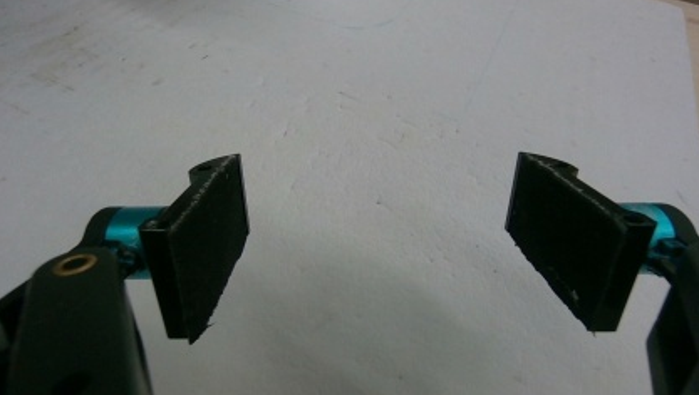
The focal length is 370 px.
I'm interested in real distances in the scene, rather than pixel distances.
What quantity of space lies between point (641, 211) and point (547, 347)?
0.063 meters

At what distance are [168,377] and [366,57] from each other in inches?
7.45

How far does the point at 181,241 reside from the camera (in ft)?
0.238

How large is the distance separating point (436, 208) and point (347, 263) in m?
0.046

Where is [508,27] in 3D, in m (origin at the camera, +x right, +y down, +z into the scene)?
(0.113, -0.120, 0.256)

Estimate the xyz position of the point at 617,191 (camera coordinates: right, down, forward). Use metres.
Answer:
(0.124, -0.003, 0.167)

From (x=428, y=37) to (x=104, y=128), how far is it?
195mm

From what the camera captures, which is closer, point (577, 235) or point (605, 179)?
point (577, 235)

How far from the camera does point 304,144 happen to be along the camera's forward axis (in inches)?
6.74

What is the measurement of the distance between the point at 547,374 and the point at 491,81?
16.1cm

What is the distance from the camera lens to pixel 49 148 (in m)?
0.159

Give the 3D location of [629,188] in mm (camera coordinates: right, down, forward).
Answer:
(131, -4, 169)

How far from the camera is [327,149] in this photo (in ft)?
0.559

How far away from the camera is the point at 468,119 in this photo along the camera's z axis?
0.191 m

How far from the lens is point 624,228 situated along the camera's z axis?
2.71 inches

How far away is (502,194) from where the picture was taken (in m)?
0.162

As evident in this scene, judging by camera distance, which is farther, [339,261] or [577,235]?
[339,261]

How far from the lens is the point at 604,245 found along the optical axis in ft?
0.239

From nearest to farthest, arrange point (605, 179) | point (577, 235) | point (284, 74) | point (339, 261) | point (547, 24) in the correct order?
1. point (577, 235)
2. point (339, 261)
3. point (605, 179)
4. point (284, 74)
5. point (547, 24)

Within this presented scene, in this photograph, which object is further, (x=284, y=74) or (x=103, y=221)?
(x=284, y=74)

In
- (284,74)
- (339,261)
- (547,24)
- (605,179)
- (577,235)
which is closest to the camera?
(577,235)

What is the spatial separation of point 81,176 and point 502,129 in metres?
0.196

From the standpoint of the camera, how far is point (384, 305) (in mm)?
127
